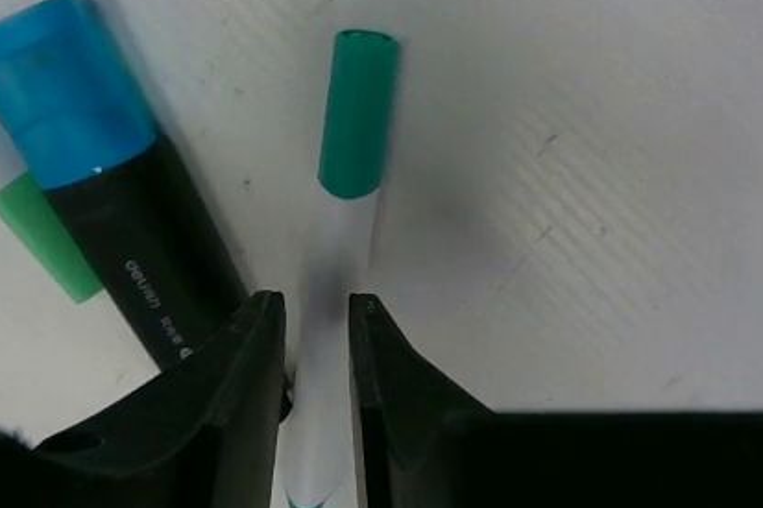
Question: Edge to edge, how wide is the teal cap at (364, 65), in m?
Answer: 0.012 m

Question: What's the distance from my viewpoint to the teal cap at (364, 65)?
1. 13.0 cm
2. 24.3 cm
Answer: 1.

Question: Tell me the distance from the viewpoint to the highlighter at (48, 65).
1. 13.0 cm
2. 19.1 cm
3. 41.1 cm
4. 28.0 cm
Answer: 1.

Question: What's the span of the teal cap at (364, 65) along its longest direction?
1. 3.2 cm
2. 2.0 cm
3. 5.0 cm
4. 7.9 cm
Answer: 1.

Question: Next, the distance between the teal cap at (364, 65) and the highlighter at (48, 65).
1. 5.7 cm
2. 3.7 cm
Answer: 1.

